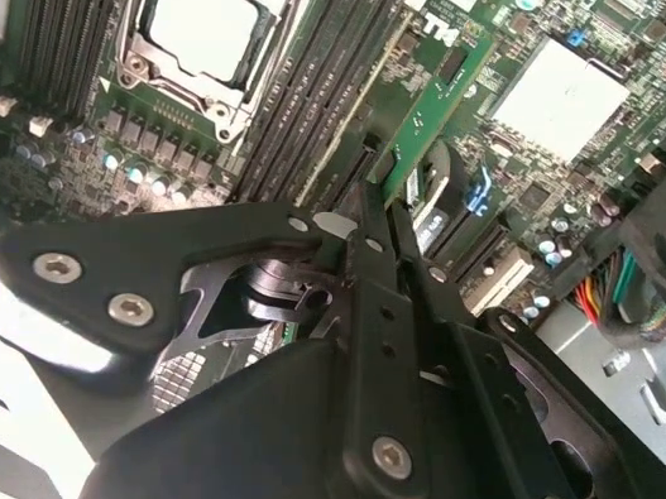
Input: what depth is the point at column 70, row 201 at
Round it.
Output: 30 cm
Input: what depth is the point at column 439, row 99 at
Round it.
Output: 16 cm
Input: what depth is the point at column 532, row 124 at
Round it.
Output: 23 cm
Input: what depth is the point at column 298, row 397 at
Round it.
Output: 8 cm
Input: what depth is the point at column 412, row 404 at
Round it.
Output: 8 cm
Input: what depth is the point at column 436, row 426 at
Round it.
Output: 8 cm
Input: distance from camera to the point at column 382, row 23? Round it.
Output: 22 cm
